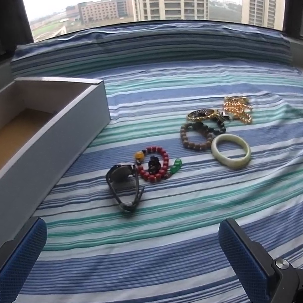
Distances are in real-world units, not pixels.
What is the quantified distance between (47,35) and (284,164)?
0.944 metres

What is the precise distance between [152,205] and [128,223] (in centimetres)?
4.5

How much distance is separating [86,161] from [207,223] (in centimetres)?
23.7

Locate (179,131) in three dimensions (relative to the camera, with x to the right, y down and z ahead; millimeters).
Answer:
(58, -42, 417)

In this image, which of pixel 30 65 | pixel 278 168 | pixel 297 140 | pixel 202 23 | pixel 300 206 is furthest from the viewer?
pixel 202 23

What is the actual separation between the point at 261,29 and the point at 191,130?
770mm

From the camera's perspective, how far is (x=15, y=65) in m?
0.602

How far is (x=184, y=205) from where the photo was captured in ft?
0.969

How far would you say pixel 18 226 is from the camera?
0.257 meters

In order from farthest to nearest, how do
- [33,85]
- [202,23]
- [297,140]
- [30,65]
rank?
[202,23] → [30,65] → [33,85] → [297,140]

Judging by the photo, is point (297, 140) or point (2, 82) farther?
point (2, 82)

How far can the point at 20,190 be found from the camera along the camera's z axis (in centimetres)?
25.2

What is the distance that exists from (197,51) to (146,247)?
2.298 ft

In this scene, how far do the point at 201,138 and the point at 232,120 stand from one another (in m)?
0.106

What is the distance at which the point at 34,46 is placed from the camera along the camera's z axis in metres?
0.626

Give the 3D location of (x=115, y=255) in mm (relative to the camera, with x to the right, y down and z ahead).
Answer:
(-45, 136, 243)

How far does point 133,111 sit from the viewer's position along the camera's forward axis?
475 mm

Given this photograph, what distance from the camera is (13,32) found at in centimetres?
61.1

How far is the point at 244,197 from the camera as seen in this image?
0.296m

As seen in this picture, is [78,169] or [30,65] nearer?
[78,169]

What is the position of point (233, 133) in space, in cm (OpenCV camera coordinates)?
(17.4, -3.9, 40.9)

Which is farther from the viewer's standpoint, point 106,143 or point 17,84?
point 17,84

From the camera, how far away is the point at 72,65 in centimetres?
64.9
